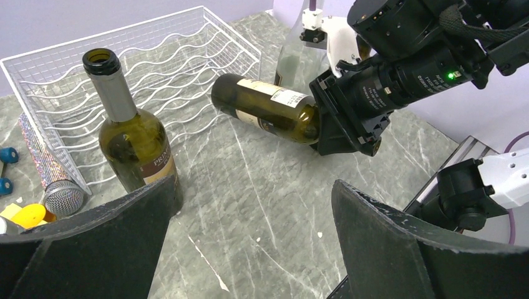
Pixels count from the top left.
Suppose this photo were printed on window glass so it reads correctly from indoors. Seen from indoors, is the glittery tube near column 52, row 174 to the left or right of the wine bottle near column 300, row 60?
Left
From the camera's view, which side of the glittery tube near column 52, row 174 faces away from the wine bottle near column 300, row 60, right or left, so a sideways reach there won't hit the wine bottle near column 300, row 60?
Left
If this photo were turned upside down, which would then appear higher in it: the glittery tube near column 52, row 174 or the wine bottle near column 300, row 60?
The glittery tube
